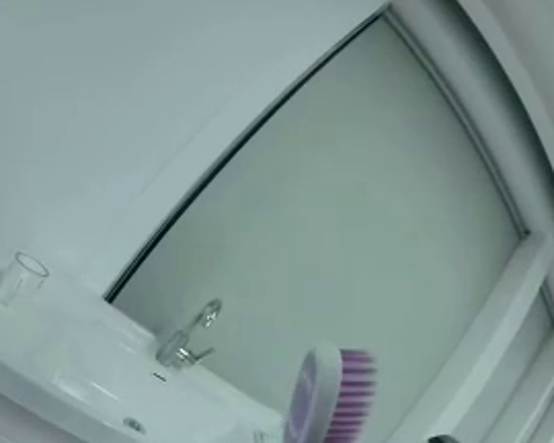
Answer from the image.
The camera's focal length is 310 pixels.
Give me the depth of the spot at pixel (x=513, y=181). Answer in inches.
64.0 in
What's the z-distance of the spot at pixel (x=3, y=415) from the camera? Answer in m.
0.313 m
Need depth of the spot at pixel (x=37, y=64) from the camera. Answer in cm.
79.3 cm
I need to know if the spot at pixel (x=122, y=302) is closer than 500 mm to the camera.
no
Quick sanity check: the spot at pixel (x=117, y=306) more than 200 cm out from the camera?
no
